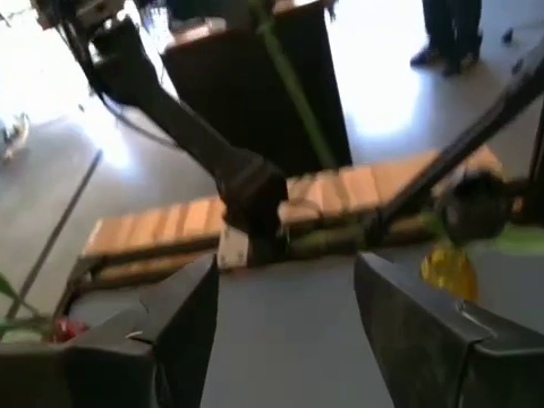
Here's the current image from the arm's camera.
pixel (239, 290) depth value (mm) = 544
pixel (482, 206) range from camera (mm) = 168
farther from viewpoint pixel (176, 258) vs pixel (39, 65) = pixel (39, 65)
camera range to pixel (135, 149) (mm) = 2882
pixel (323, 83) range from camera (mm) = 1548
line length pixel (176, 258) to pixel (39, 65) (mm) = 4525
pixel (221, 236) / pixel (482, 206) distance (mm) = 475
